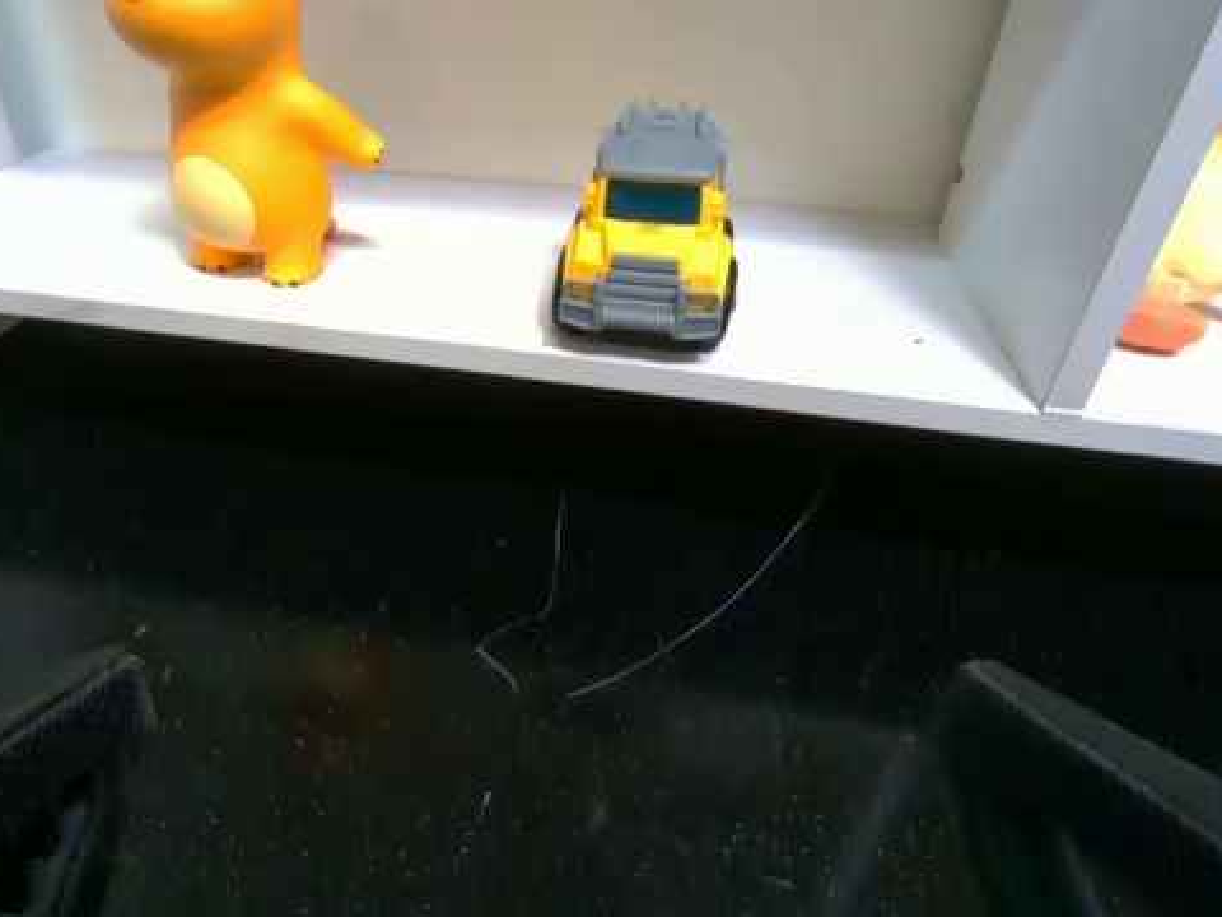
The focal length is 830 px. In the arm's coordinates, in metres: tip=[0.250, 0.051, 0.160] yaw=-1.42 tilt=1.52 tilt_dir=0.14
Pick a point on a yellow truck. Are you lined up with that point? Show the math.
Yellow truck: pixel (653, 225)
Going straight down, the gripper lands: below the picture
Offset right in the picture ≈ 0.038 m
Offset up in the picture ≈ 0.208 m
Picture right, in the arm's axes = (cos(yaw), sin(yaw)) = (cos(-1.42), sin(-1.42)) = (0.150, -0.989)
Picture up, in the arm's axes = (-sin(yaw), cos(yaw)) = (0.989, 0.150)
Move = offset right * picture right + offset up * picture up = 0.038 * (0.150, -0.989) + 0.208 * (0.989, 0.150) = (0.211, -0.006) m
Target = tip + move = (0.250, 0.051) + (0.211, -0.006) = (0.461, 0.045) m
Distance to move = sqrt(0.211^2 + (-0.006)^2) = 0.211 m
Lined up (within 0.02 m)? 0.211 >= 0.02, so no
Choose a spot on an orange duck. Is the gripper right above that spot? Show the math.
Orange duck: pixel (245, 128)
Going straight down, the gripper lands: below the picture
Offset right in the picture ≈ -0.110 m
Offset up in the picture ≈ 0.255 m
Picture right, in the arm's axes = (cos(yaw), sin(yaw)) = (cos(-1.42), sin(-1.42)) = (0.150, -0.989)
Picture up, in the arm's axes = (-sin(yaw), cos(yaw)) = (0.989, 0.150)
Move = offset right * picture right + offset up * picture up = -0.110 * (0.150, -0.989) + 0.255 * (0.989, 0.150) = (0.236, 0.147) m
Target = tip + move = (0.250, 0.051) + (0.236, 0.147) = (0.486, 0.198) m
Distance to move = sqrt(0.236^2 + 0.147^2) = 0.278 m
Lined up (within 0.02 m)? 0.278 >= 0.02, so no
